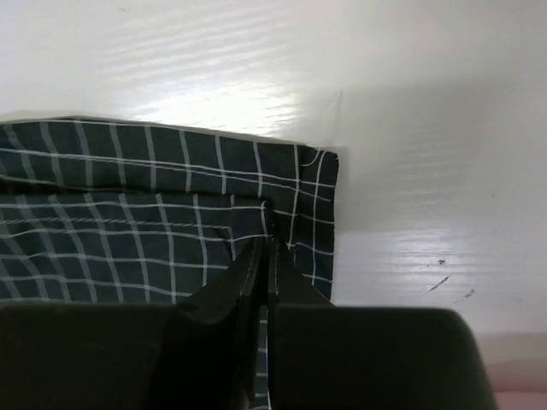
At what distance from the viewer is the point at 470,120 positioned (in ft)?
0.427

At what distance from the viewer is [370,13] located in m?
0.123

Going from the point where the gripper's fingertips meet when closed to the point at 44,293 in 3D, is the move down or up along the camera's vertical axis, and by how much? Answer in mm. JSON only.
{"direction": "down", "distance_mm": 33}

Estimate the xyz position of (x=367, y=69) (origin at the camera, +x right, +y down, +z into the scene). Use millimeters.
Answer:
(34, -52, 130)

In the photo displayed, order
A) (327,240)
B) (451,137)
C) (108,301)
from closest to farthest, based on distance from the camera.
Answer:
(451,137) → (327,240) → (108,301)

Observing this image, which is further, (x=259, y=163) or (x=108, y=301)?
(x=108, y=301)

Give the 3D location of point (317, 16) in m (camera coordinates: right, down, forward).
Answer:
(0.014, -0.070, 0.126)

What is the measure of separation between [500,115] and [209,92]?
116mm

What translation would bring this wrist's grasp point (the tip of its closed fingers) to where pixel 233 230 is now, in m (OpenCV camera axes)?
(-0.016, -0.006, 0.009)

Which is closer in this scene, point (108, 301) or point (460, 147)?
point (460, 147)

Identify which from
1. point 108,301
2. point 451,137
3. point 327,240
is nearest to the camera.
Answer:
point 451,137

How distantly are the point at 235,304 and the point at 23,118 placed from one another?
0.153 m

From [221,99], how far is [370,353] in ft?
0.426

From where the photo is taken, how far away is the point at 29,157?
0.162 m

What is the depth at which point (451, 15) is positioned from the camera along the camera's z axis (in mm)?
119

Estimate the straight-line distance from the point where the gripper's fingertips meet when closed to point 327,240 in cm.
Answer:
2.8

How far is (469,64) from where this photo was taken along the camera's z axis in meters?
0.124

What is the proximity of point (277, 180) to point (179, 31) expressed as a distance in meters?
0.073

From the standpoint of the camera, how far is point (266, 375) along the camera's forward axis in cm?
5.9

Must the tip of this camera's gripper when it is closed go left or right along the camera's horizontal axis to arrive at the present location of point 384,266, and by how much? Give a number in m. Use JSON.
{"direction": "right", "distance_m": 0.055}

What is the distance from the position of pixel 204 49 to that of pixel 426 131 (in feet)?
0.315

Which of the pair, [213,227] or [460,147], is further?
[213,227]

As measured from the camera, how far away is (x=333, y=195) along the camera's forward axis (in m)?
0.147

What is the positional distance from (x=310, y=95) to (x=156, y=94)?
0.067 meters

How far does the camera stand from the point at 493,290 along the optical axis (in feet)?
0.506

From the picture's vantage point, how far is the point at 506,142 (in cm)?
13.1

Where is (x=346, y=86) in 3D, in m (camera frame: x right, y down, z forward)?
(0.026, -0.046, 0.133)
